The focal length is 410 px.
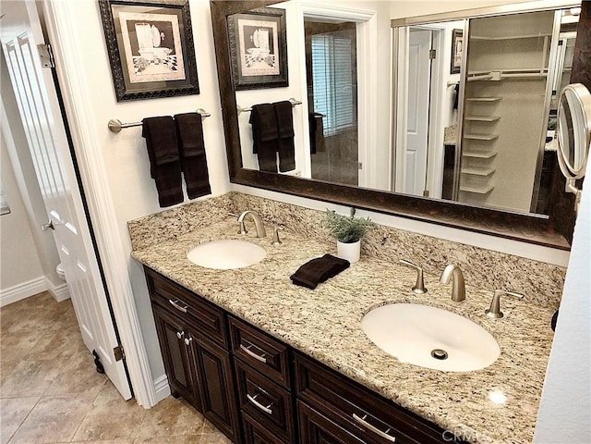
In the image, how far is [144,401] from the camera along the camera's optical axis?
2.19 metres

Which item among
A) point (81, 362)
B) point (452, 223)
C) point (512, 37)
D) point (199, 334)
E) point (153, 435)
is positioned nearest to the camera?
point (512, 37)

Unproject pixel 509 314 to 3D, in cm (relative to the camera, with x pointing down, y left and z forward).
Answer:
(28, -65, 125)

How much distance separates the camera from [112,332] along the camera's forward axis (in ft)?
6.84

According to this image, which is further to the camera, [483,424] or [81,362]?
[81,362]

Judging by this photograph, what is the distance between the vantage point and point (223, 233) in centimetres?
209

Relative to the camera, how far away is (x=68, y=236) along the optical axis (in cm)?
213

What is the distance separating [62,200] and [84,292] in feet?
1.71

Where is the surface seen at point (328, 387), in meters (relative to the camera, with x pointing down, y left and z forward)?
(0.48, -0.10, 1.21)

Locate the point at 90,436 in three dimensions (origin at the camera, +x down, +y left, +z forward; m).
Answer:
(1.06, 1.02, 2.05)

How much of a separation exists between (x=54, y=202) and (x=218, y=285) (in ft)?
4.15

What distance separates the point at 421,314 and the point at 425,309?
0.03 metres

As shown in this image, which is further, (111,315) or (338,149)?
(111,315)

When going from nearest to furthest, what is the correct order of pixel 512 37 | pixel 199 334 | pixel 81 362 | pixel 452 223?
pixel 512 37, pixel 452 223, pixel 199 334, pixel 81 362

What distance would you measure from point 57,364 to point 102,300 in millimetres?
975

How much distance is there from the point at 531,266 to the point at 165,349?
1.65m

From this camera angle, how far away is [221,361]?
65.1 inches

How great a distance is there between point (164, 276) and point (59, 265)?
6.13 feet

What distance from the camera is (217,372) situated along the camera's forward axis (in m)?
1.71

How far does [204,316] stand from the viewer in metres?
1.64

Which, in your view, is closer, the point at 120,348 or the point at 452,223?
the point at 452,223

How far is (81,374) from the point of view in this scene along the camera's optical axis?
2502 mm

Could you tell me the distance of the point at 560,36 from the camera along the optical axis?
110 centimetres
